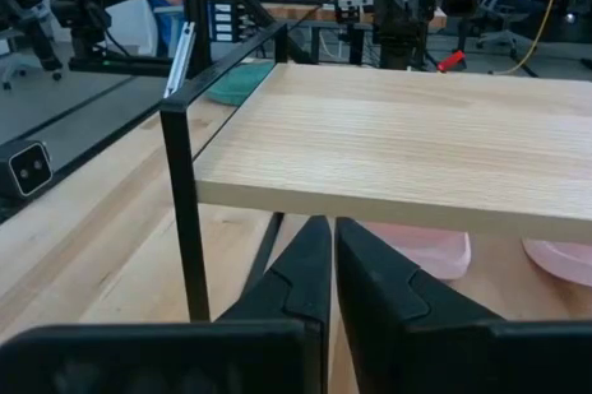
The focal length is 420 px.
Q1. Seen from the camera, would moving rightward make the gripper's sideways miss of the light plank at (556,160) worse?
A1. no

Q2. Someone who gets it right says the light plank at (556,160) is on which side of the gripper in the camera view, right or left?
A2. right

